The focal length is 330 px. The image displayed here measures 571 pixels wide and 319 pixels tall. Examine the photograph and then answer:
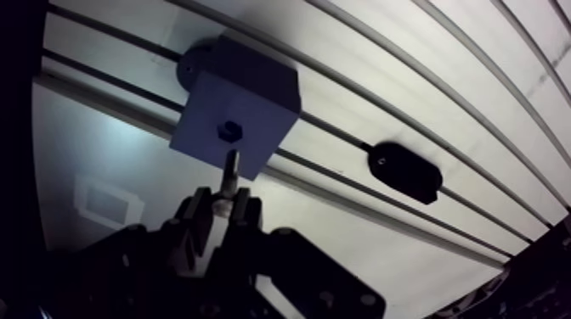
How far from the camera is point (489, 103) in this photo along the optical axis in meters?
0.28

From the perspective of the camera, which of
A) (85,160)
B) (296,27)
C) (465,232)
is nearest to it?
(296,27)

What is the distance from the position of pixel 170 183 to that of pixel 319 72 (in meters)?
0.20

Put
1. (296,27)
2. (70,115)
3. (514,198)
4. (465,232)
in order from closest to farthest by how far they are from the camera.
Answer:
(296,27) < (70,115) < (514,198) < (465,232)

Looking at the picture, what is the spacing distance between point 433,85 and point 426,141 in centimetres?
6.6

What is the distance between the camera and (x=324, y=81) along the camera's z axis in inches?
10.98

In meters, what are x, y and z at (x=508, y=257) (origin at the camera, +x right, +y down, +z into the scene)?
(0.438, 0.173, 0.500)

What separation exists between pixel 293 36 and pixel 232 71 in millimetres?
69

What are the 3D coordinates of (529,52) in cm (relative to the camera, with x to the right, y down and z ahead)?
(24.6, -11.6, 23.9)

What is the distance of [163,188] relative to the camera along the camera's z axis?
35.7cm

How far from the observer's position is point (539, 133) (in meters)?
0.30

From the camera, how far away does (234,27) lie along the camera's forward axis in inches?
9.99

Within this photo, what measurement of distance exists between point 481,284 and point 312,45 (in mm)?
579

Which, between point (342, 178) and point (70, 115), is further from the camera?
point (342, 178)

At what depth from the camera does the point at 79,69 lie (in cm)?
26.6

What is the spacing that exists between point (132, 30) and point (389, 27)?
0.22 m

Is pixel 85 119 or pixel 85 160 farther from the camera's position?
pixel 85 160

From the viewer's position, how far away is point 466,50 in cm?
24.8

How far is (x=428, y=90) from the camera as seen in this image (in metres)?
0.28

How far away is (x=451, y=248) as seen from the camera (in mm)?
449

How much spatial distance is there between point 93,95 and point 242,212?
24.1 cm

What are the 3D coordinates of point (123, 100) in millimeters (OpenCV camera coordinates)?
(-158, -68, 293)

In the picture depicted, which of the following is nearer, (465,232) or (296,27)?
(296,27)
